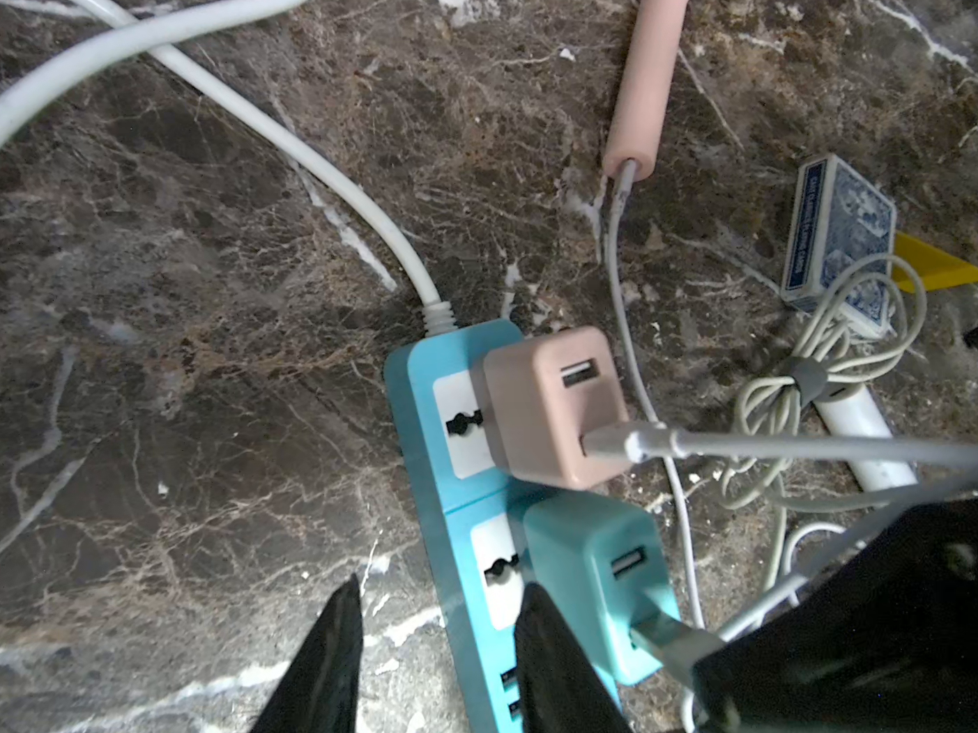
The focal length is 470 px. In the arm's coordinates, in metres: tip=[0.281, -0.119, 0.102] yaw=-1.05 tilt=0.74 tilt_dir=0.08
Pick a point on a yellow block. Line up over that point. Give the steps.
Yellow block: at (942, 272)
Where the gripper would land: (346, 525)
Gap right in the image ≈ 0.364 m
Gap up in the image ≈ 0.124 m
Image right, in the arm's axes = (cos(yaw), sin(yaw)) = (cos(-1.05), sin(-1.05)) = (0.498, -0.867)
Image up, in the arm's axes = (-sin(yaw), cos(yaw)) = (0.867, 0.498)
Move = gap right × image right + gap up × image up = 0.364 × (0.498, -0.867) + 0.124 × (0.867, 0.498) = (0.289, -0.254) m
Goal = tip + move = (0.281, -0.119) + (0.289, -0.254) = (0.570, -0.373) m
Distance to move = √(0.289² + (-0.254)²) = 0.385 m
Lined up already (within 0.02 m)? 0.385 ≥ 0.02, so no
